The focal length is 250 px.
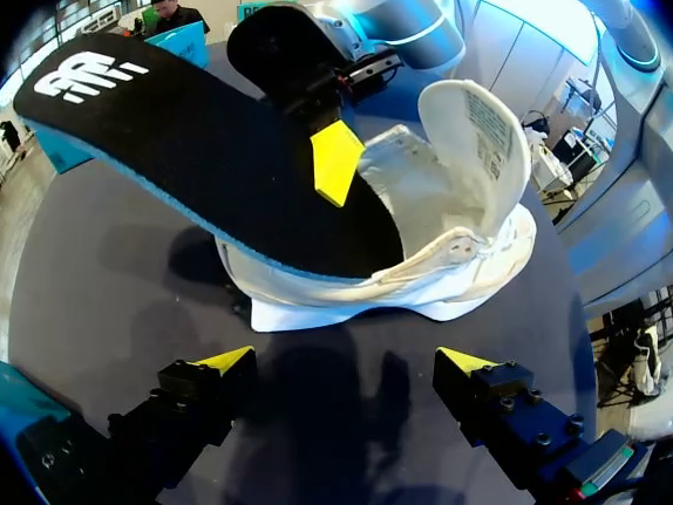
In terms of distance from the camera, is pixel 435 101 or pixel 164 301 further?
pixel 164 301

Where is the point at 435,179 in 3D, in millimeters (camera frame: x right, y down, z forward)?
(71, -53, 163)

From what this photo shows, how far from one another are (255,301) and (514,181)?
0.559ft

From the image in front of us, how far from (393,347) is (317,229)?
0.426 ft

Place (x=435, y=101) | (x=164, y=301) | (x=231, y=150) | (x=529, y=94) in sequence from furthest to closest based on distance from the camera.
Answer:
(x=529, y=94)
(x=164, y=301)
(x=435, y=101)
(x=231, y=150)

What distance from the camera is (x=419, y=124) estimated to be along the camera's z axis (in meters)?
0.344

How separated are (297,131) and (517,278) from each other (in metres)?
0.270

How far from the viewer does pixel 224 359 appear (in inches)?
3.56

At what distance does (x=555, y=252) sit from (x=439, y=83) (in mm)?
320

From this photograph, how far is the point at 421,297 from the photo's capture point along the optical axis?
0.154m

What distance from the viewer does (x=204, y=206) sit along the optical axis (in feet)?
0.221

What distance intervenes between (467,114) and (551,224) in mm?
327

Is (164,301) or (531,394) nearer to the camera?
(531,394)

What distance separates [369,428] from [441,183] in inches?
7.54

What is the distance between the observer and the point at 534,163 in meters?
1.511

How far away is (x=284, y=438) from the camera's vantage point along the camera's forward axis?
0.144m

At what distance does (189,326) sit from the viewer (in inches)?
6.91

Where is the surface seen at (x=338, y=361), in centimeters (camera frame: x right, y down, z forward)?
(0.1, 8.3, 17.7)

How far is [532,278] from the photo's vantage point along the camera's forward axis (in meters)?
0.230

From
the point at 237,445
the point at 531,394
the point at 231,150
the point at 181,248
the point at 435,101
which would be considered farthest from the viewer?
the point at 181,248

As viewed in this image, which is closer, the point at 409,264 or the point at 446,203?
the point at 409,264

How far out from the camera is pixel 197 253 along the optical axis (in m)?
0.207

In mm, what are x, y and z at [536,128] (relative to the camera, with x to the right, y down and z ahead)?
(1944, -1249, 1608)
